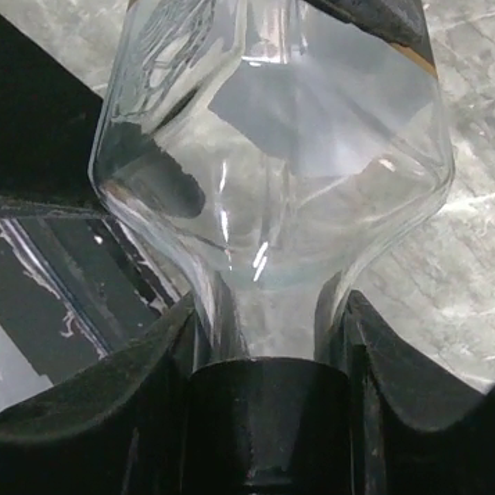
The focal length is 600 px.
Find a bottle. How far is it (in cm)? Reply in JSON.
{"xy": [273, 165], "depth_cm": 10.6}
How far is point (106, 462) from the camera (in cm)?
6.2
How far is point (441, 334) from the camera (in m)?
0.295
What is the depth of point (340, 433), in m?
0.099
